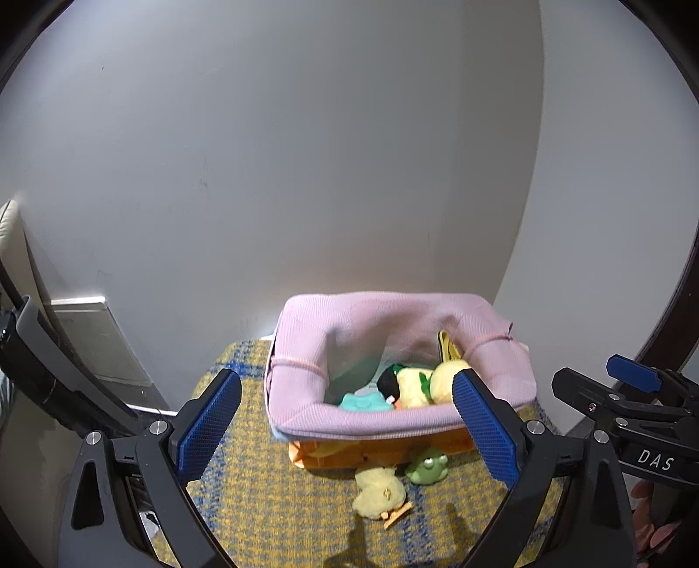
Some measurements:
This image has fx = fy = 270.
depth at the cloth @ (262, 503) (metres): 0.24
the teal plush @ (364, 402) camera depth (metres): 0.32
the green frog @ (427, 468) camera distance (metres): 0.26
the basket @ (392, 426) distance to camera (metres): 0.21
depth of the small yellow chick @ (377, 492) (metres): 0.24
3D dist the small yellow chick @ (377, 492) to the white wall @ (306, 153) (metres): 0.44
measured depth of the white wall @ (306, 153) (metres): 0.34
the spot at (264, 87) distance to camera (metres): 0.27
